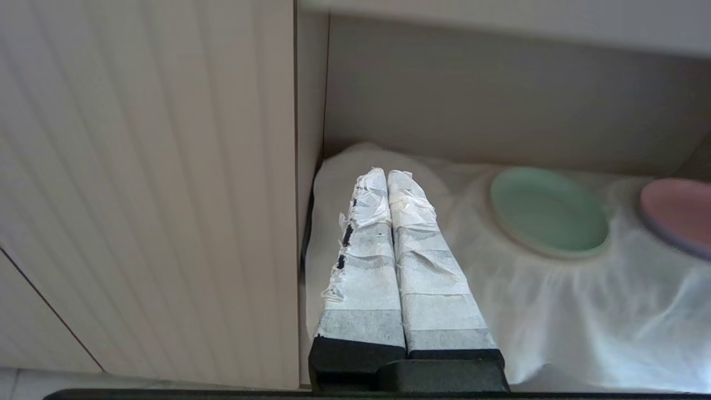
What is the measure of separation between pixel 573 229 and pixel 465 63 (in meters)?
0.352

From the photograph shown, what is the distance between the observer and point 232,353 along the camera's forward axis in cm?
66.7

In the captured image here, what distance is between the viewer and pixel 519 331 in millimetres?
586

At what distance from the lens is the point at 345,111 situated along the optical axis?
0.751 m

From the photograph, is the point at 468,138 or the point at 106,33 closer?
the point at 106,33

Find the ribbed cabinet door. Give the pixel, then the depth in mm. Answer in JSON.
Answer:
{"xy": [145, 183], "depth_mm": 407}

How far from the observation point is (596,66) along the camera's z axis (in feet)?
2.192

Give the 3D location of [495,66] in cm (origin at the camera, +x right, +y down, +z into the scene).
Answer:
(25.8, -25.4, 67.7)

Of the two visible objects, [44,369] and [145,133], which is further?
[44,369]

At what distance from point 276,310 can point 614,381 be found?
59.8cm

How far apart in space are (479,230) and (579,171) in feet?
1.186

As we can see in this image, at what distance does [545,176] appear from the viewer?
2.235 feet

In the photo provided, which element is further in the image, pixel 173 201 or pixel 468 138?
pixel 468 138

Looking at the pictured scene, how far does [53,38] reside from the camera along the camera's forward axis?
307 mm

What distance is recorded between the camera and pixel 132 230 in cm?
45.8

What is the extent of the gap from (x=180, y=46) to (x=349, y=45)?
414mm

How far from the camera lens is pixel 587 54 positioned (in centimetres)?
65.3

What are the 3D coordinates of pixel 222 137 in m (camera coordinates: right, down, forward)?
(-0.135, -0.065, 0.362)
